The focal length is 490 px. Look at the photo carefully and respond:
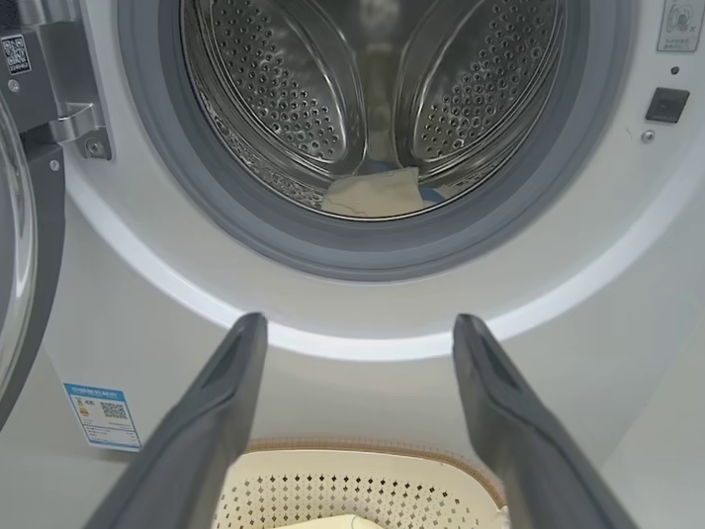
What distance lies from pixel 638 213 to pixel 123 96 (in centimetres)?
37.5

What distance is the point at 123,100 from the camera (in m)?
0.336

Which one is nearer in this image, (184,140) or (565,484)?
(565,484)

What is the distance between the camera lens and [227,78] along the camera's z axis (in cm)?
35.0

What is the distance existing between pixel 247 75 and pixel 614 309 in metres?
0.336

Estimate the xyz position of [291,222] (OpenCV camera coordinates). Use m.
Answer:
(-0.051, -0.034, 0.407)

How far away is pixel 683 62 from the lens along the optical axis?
0.292 meters

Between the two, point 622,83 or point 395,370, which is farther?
point 395,370

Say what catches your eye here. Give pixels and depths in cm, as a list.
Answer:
- steel drum (371, 80): 36.0 cm

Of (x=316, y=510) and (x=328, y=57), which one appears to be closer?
(x=328, y=57)

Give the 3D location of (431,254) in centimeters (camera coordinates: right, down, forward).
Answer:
(6.3, -0.8, 39.2)

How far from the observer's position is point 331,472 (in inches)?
18.66

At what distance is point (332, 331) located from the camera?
44.7 centimetres

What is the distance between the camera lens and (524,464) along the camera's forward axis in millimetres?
74

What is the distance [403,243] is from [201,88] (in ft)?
0.630

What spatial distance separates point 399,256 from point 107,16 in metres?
0.264

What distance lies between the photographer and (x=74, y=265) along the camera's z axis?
405 millimetres

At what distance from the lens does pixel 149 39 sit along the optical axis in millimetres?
310
